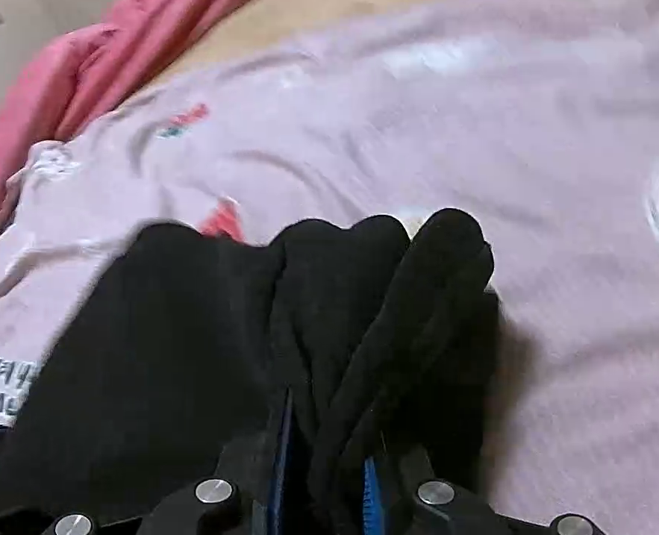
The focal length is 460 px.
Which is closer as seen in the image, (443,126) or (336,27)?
(443,126)

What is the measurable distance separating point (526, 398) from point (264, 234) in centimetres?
17.9

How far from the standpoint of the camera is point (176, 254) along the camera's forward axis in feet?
0.778

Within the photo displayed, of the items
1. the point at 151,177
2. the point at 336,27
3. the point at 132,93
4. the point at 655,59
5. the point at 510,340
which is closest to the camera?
the point at 510,340

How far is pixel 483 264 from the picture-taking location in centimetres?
13.7

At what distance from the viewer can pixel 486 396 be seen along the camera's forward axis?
157mm

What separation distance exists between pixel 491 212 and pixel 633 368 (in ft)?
0.345

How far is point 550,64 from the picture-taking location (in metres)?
0.281

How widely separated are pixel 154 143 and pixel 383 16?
293 mm

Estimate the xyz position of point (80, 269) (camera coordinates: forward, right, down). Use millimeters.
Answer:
(348, -211, 0)

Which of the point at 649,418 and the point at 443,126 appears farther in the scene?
the point at 443,126

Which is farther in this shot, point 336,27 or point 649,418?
point 336,27

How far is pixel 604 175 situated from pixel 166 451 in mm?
241

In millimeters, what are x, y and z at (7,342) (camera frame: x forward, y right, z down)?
(342, -297, 65)

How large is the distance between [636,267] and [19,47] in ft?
9.784

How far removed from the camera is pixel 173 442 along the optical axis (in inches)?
6.48

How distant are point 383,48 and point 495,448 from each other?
36.9 cm

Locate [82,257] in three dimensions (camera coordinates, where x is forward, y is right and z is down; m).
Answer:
(0.358, -0.215, -0.011)

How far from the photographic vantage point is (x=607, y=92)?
238mm

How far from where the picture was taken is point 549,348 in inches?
6.16

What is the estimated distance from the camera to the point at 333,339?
0.122 meters

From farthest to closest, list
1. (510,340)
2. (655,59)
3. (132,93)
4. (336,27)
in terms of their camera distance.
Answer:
(132,93), (336,27), (655,59), (510,340)

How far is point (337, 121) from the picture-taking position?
0.330 meters
